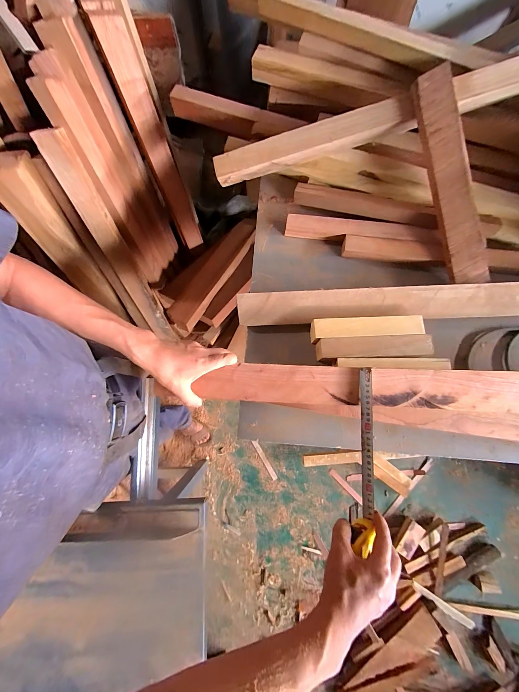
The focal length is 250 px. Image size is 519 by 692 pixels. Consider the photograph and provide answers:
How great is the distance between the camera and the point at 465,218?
517 millimetres

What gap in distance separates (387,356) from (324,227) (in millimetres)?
322

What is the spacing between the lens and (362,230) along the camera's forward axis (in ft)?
1.864

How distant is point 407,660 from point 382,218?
5.620 ft

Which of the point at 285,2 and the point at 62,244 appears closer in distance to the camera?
the point at 285,2

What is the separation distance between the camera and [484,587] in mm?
1114

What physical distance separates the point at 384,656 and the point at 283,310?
5.008 feet

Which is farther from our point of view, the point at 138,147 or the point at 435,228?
the point at 138,147

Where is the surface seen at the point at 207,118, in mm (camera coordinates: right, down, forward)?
(-136, -591, 640)

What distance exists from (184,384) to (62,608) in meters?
0.544

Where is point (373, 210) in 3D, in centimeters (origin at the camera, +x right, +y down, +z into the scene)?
(26.4, -31.4, 57.2)

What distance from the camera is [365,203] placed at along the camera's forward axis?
576mm

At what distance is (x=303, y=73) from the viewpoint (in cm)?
57.3

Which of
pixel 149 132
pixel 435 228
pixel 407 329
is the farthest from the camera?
pixel 149 132

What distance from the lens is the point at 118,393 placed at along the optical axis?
1.413ft

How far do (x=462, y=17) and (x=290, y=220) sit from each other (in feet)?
5.422

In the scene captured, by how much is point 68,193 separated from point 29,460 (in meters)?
0.766

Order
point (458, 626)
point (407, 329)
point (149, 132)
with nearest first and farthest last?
point (407, 329) → point (149, 132) → point (458, 626)

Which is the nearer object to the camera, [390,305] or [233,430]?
[390,305]

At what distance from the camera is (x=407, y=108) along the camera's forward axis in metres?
0.493

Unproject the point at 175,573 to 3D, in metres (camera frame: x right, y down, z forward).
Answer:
(-0.174, 0.476, 0.522)

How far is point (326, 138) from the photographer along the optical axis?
1.750ft

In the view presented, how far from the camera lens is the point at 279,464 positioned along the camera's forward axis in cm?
122.8
